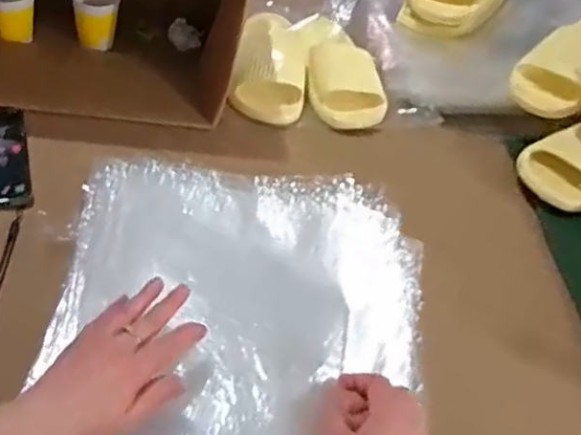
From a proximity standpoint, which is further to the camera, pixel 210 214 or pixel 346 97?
pixel 346 97

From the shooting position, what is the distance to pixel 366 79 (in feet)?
2.914

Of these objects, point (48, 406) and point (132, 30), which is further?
point (132, 30)

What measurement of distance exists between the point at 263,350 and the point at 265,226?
14.2 cm

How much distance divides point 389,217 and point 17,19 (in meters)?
0.569

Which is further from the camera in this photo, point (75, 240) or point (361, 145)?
point (361, 145)

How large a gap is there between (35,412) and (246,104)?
0.520 meters

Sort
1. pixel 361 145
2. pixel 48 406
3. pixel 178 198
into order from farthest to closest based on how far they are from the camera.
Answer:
1. pixel 361 145
2. pixel 178 198
3. pixel 48 406

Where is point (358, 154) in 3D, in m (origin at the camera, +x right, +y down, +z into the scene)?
(0.084, -0.085, 0.855)

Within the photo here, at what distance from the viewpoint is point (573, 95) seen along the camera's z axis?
0.890 metres

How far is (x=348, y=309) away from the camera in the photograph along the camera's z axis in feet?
2.117

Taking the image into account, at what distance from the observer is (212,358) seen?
569mm

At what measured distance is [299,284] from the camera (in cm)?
64.9

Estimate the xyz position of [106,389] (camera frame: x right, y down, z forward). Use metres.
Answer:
(-0.137, 0.129, 0.460)

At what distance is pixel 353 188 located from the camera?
2.382ft

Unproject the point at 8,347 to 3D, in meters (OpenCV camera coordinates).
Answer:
(-0.259, 0.123, 0.546)

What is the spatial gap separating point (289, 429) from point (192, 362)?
9.5 cm

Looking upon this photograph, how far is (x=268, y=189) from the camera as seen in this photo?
714 millimetres

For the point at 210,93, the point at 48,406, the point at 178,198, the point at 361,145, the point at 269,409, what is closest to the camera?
the point at 48,406

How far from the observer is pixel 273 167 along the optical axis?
0.787m

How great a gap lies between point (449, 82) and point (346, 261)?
1.217 feet

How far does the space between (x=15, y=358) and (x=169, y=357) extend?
0.511ft

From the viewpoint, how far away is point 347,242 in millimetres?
686
